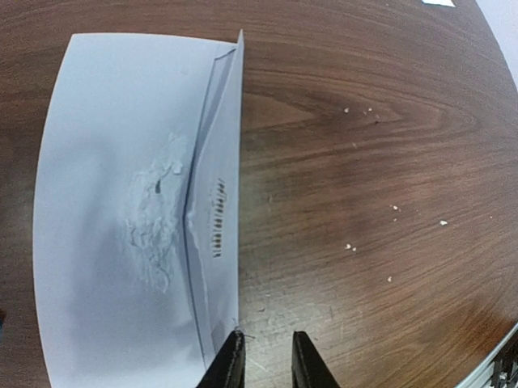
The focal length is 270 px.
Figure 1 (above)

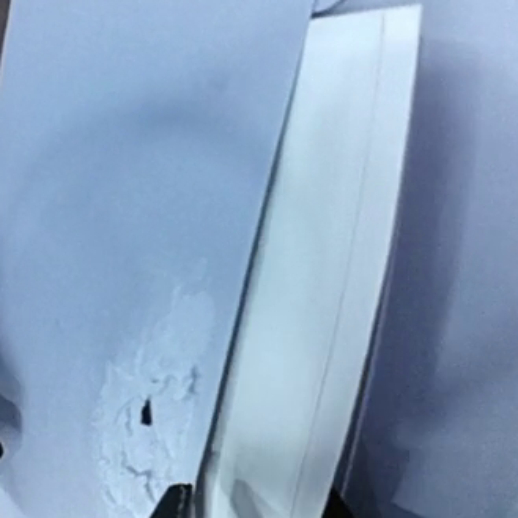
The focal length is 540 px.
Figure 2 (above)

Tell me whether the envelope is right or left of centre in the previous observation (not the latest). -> Left.
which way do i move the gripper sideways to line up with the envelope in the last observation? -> Left.
